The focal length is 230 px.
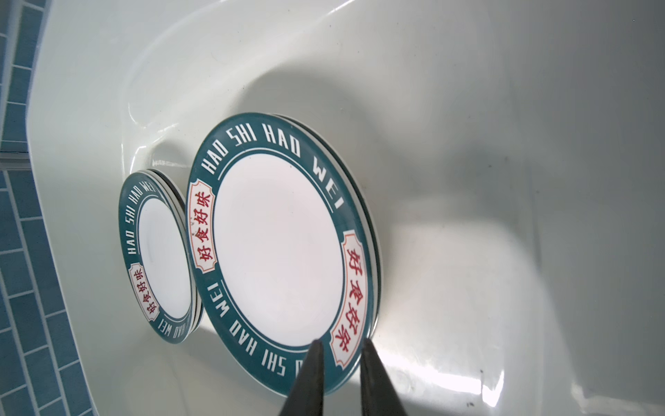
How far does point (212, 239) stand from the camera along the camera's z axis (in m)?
0.202

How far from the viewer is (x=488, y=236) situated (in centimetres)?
10.9

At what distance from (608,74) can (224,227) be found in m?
0.224

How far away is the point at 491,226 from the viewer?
0.108m

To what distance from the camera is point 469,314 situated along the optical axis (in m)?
0.119

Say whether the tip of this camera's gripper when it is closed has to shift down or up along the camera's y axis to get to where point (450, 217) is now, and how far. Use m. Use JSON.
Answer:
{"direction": "up", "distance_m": 0.049}

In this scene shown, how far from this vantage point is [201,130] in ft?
0.719

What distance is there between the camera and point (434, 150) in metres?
0.115

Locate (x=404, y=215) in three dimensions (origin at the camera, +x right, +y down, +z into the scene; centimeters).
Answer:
(3.9, 0.1, 12.9)

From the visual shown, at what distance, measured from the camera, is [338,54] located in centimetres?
12.9

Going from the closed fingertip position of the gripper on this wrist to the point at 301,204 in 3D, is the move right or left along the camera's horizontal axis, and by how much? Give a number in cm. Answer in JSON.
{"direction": "left", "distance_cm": 2.1}

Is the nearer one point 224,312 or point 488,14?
point 488,14

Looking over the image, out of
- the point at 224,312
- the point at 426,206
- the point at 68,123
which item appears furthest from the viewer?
the point at 68,123

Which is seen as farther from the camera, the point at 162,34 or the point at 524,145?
the point at 162,34

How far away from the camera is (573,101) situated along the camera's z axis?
0.087 m

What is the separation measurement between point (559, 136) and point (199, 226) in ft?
0.781

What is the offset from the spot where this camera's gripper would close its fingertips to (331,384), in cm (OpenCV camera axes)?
(-0.2, 4.2, 4.0)

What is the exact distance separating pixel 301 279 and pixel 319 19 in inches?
5.55

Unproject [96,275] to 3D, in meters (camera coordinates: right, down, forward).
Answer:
(-0.294, 0.071, 0.288)

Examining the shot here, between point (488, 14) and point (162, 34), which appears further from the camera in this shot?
point (162, 34)

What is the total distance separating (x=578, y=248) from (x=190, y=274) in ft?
0.891

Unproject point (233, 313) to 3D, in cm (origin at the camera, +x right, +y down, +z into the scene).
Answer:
(-8.6, 7.9, 19.9)

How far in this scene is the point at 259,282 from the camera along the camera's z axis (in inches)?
7.05

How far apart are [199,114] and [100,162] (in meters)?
0.169

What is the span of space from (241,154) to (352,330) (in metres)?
0.124

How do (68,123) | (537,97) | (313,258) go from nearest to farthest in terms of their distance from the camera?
(537,97) < (313,258) < (68,123)

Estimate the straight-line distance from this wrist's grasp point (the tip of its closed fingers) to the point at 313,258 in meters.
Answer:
0.057
